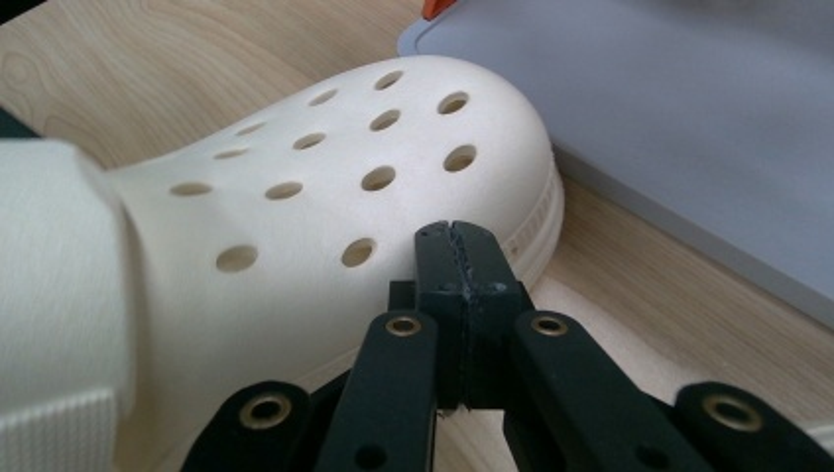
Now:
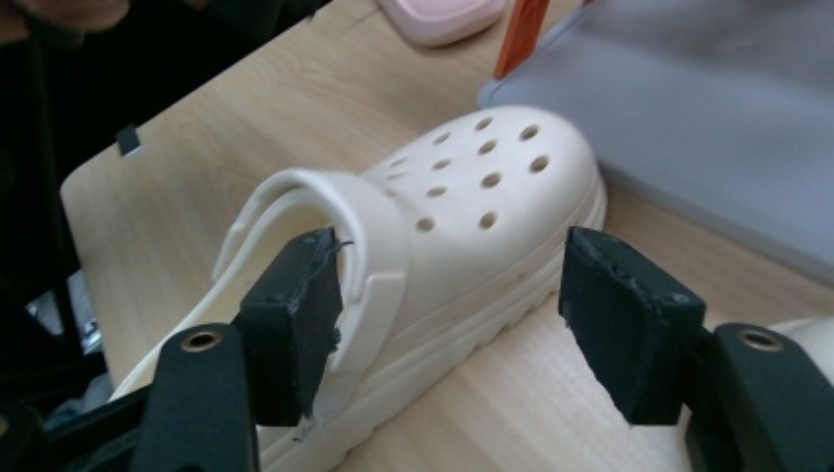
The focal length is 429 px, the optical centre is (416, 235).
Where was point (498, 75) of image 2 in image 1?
[427, 14]
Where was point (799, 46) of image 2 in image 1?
[817, 0]
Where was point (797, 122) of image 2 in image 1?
[813, 106]
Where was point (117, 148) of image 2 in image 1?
out of view
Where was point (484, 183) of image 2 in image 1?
[366, 183]
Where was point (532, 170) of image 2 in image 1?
[447, 166]
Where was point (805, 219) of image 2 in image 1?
[822, 247]
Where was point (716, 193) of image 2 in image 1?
[705, 201]
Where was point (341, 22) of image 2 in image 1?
out of view
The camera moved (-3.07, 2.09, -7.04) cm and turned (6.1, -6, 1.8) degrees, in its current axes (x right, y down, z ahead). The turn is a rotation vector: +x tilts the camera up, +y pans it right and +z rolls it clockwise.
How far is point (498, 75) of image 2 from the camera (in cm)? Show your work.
In image 1: (427, 14)
Lens distortion: small
Corrected for the turn = (427, 14) rotated by (-6.1, 6, -1.8) degrees = (465, 67)
Parallax in x = 465 - 498 = -33 px
Pixels from centre = 465 - 416 = 49 px
Depth = (focal length * move right - pixels from centre * move ahead) / parallax = (429 * (-3.07) - 49 * (-7.04)) / (-33) = (-1317.03 - (-344.96)) / (-33) = -972.07 / (-33) = 29.5 cm
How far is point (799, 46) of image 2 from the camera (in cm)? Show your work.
In image 1: (817, 0)
Lens distortion: small
Corrected for the turn = (817, 0) rotated by (-6.1, 6, -1.8) degrees = (876, 21)
Parallax in x = 876 - 799 = 77 px
Pixels from centre = 876 - 416 = 460 px
Depth = (focal length * move right - pixels from centre * move ahead) / parallax = (429 * (-3.07) - 460 * (-7.04)) / 77 = (-1317.03 - (-3238.4)) / 77 = 1921.37 / 77 = 25.0 cm
